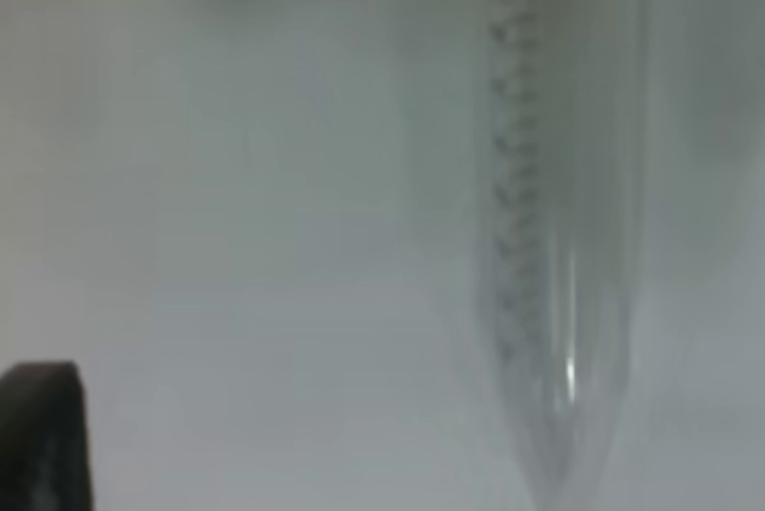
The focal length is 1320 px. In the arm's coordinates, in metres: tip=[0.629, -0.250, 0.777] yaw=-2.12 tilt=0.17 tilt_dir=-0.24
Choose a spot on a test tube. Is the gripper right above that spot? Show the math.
Test tube: at (562, 25)
Going straight down, the gripper lands at: (485, 283)
Offset right in the picture ≈ 0.009 m
Offset up in the picture ≈ 0.033 m
Picture right, in the arm's axes = (cos(yaw), sin(yaw)) = (cos(-2.12), sin(-2.12)) = (-0.522, -0.853)
Picture up, in the arm's axes = (-sin(yaw), cos(yaw)) = (0.853, -0.522)
Move = offset right · picture right + offset up · picture up = 0.009 · (-0.522, -0.853) + 0.033 · (0.853, -0.522) = (0.023, -0.025) m
Goal = tip + move = (0.629, -0.250) + (0.023, -0.025) = (0.652, -0.275) m
Length of the move = √(0.023² + (-0.025)²) = 0.034 m
Lined up (within 0.02 m)? 0.034 ≥ 0.02, so no
